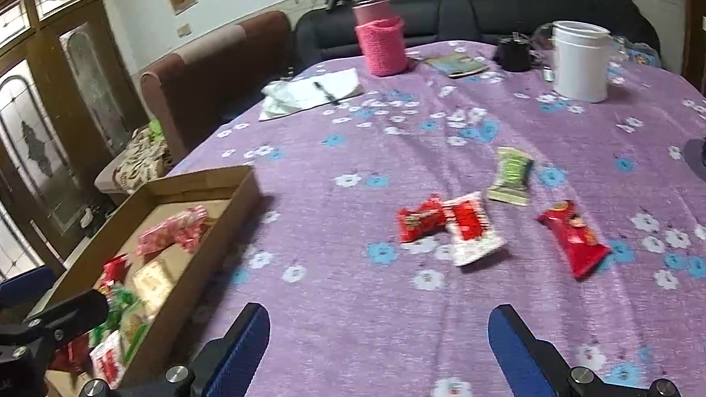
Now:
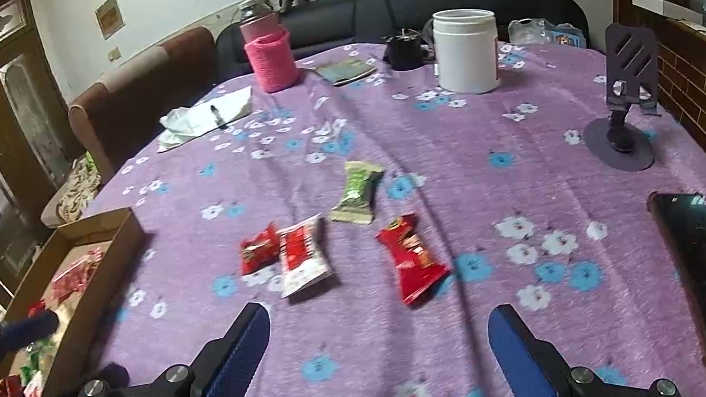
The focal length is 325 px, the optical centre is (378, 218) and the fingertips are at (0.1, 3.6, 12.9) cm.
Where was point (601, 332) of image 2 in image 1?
out of view
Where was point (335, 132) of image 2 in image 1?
[473, 120]
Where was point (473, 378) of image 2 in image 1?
[641, 337]
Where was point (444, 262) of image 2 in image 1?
[603, 243]
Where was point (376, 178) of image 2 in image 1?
[528, 165]
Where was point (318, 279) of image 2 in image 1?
[495, 250]
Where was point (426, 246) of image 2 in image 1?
[588, 228]
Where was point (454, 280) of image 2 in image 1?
[613, 259]
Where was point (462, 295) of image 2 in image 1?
[620, 272]
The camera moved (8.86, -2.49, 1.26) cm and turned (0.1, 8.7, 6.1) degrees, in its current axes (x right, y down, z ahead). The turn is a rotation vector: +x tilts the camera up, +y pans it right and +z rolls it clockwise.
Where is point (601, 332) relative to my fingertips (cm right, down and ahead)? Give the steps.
Match in image 1: out of view, so can't triangulate
Depth by eye ≈ 14.9 cm
Right of the camera ≈ 13.1 cm
Down from the camera ≈ 6.7 cm
Offset = (right, down, depth) - fingertips = (13.1, 6.7, 14.9) - (0.1, 3.6, 12.9) = (13.0, 3.1, 2.0) cm
Between the fingers? no
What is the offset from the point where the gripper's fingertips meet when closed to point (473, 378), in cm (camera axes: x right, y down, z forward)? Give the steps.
Match in image 1: (641, 337)
Lens distortion: too large to triangulate
Depth by eye ≈ 15.0 cm
Right of the camera ≈ 5.0 cm
Down from the camera ≈ 8.3 cm
Offset = (right, down, depth) - fingertips = (5.0, 8.3, 15.0) - (0.1, 3.6, 12.9) = (4.9, 4.7, 2.1) cm
Between the fingers? no
